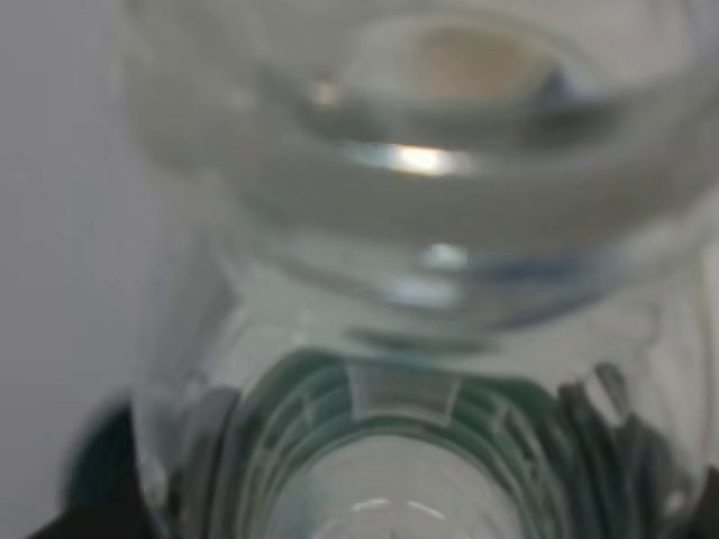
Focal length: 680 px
Point (49, 290) is at a depth of 29.1 centimetres.
The 3D distance between point (80, 240) and point (53, 375) comes to 5.8 centimetres.
The distance separating point (16, 138) and point (1, 170) is roughly 1.5 centimetres.
From the lens, point (16, 138) is about 29.1 centimetres away.
